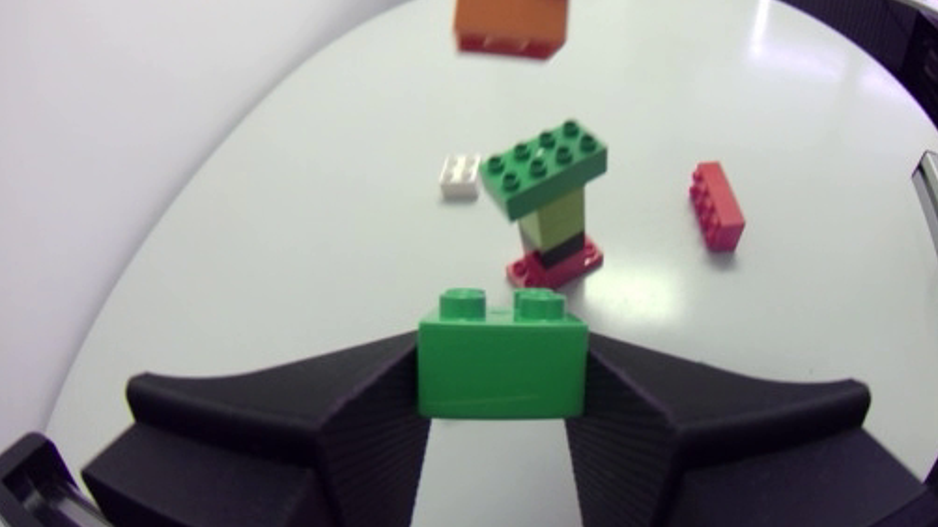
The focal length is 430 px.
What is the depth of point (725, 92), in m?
0.397
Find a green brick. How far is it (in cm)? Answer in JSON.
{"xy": [550, 163], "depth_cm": 21.6}
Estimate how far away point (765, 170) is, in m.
0.321
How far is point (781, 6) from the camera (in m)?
0.537
